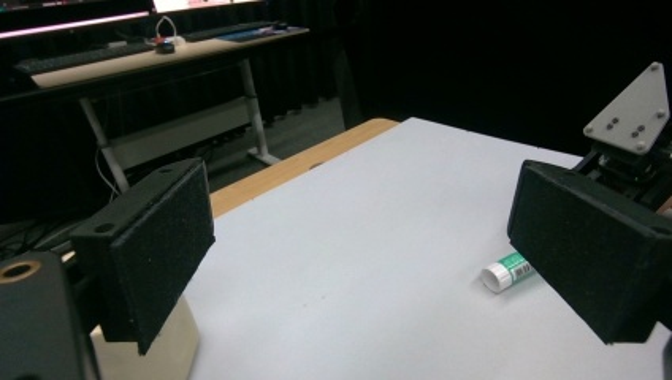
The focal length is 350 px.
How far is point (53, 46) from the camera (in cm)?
143.0
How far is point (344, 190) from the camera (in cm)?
51.0
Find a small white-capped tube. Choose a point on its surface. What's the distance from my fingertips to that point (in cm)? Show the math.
Where the fingertips would meet: at (366, 196), depth ~ 11.2 cm
Small white-capped tube: at (504, 273), depth ~ 32.7 cm
Ahead = object depth - fingertip depth = 32.7 - 11.2 = 21.5 cm
Right of the fingertips ~ 15.2 cm
Down from the fingertips ~ 7.7 cm
Total distance = sqrt(ahead**2 + right**2 + down**2) = sqrt(21.5**2 + 15.2**2 + 7.7**2) = 27.4 cm
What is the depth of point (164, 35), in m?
1.561
